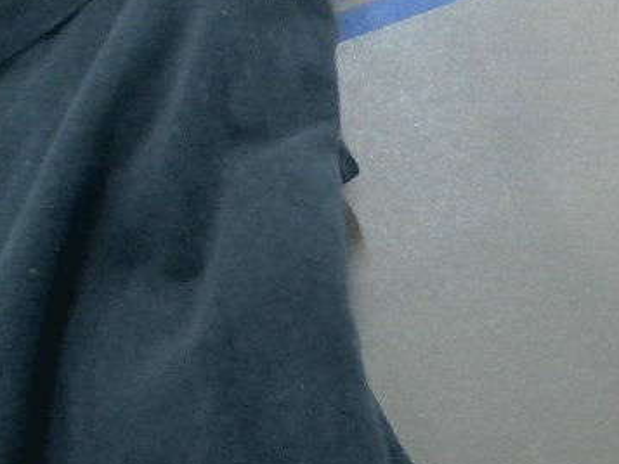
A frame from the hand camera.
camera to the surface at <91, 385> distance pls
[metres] About 0.166m
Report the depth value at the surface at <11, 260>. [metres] About 0.173m
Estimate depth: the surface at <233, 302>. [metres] About 0.159m
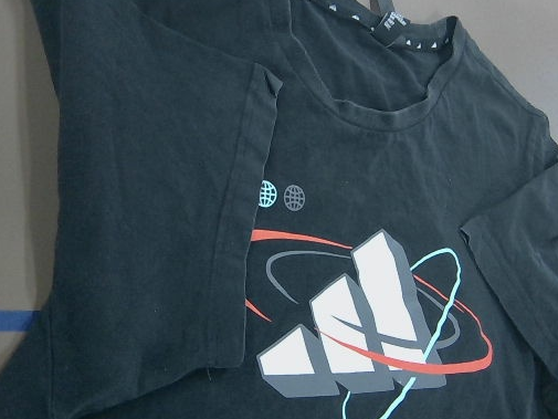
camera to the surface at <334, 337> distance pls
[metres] About 0.349m
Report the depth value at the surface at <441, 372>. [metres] About 0.399m
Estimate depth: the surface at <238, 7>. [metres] About 0.339m
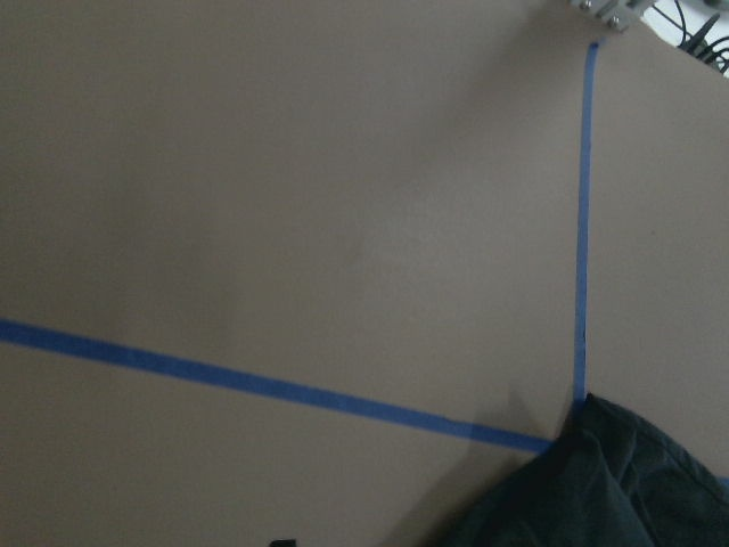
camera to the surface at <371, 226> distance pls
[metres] About 0.326m
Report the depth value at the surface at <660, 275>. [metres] About 0.415m
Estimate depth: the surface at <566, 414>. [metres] About 0.344m
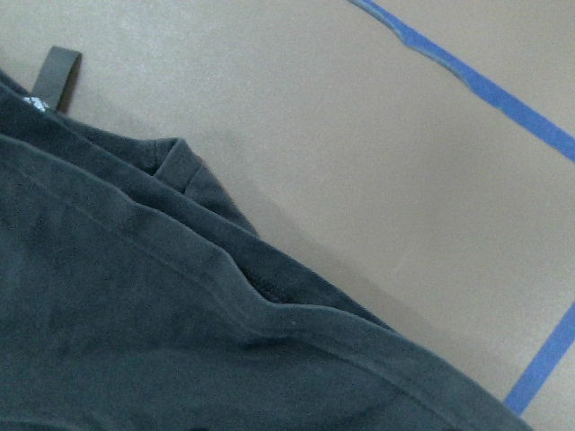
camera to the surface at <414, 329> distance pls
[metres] About 0.198m
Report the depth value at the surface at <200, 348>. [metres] About 0.191m
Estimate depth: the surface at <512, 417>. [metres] About 0.175m
